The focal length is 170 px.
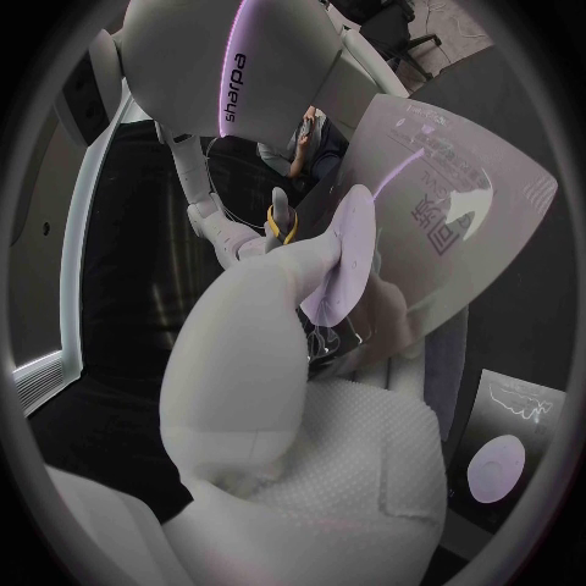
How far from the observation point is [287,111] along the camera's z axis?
0.202 meters

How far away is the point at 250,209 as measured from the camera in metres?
1.011

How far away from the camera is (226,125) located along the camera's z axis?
217mm

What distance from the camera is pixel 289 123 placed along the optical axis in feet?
0.729

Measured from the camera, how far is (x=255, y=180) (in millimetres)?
1066

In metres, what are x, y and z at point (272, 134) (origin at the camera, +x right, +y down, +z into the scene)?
(-0.040, -0.225, 0.245)

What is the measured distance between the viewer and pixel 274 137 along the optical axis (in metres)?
0.250

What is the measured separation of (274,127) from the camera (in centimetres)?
23.1

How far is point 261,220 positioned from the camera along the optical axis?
3.425 feet

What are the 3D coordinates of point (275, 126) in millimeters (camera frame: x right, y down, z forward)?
(-34, -226, 228)

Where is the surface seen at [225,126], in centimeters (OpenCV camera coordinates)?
(-12.2, -23.2, 21.9)

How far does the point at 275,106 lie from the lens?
0.194 metres
